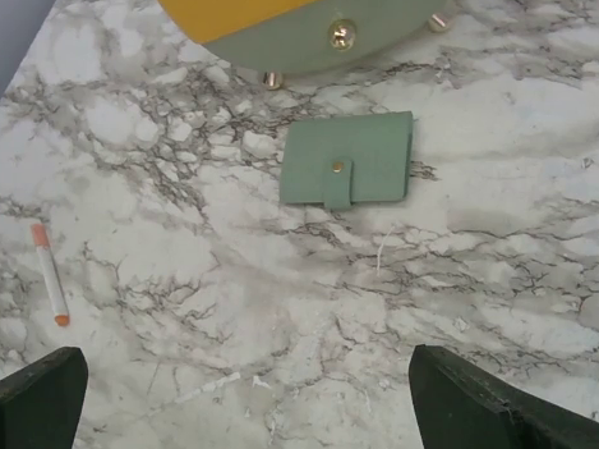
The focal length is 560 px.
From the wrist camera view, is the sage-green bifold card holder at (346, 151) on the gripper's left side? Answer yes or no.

No.

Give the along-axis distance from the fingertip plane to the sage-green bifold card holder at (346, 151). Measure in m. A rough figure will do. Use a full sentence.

The approach-axis offset between the TCP and the sage-green bifold card holder at (346, 151) is 0.30m.

